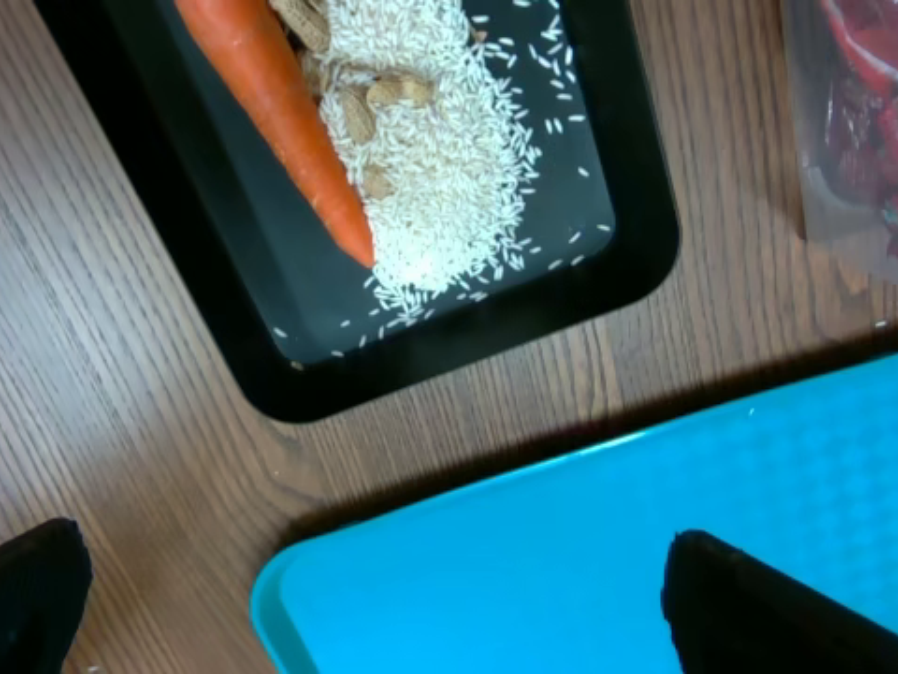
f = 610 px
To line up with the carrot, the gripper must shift left.
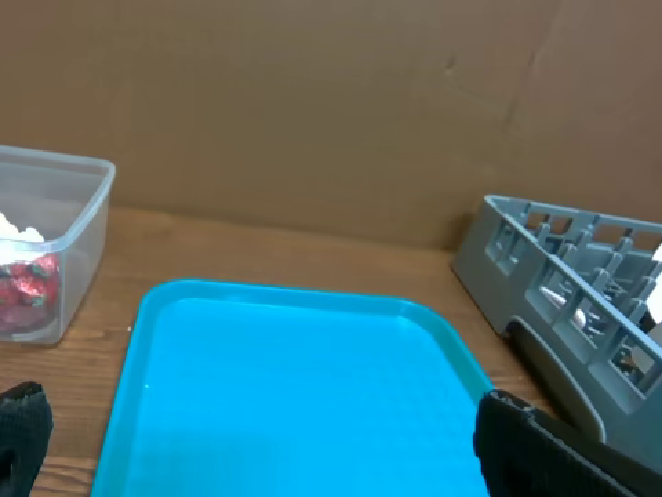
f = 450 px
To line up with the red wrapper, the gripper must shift left.
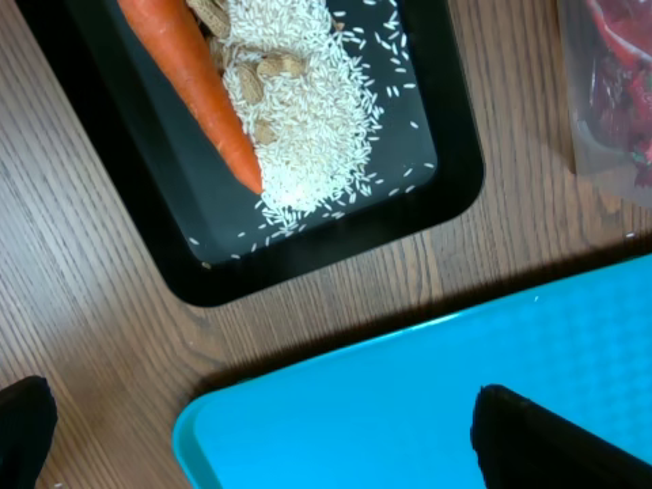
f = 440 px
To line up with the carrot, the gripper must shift left.
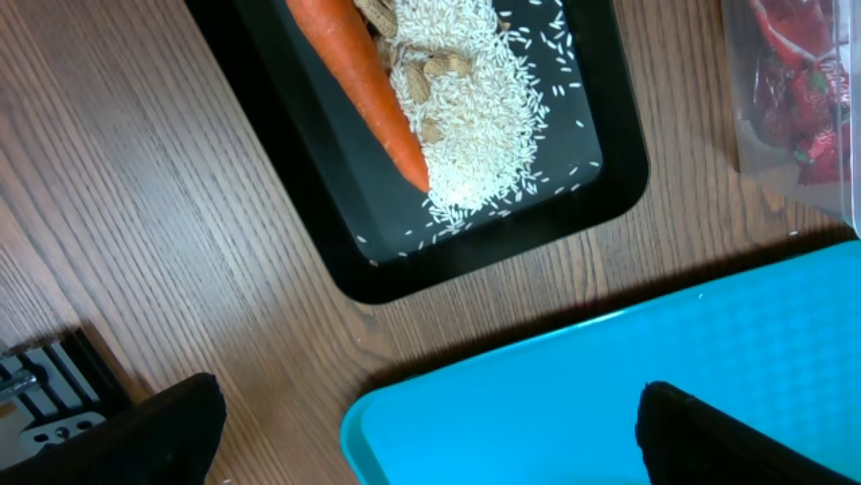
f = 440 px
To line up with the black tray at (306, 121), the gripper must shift left.
